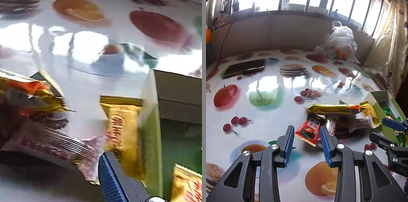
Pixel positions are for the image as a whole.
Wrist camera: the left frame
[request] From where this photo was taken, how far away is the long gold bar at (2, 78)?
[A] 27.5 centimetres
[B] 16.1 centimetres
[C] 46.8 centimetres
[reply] [B]
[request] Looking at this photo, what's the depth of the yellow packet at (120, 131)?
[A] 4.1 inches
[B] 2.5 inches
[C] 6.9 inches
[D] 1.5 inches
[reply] [C]
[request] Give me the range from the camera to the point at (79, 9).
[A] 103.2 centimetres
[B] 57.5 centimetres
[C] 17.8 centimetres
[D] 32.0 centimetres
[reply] [D]
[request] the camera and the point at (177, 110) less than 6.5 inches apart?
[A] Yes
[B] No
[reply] [B]
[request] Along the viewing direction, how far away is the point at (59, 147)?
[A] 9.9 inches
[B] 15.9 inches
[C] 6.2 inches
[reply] [C]
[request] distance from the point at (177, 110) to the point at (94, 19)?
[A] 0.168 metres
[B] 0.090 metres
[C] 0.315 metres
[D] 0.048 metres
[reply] [A]
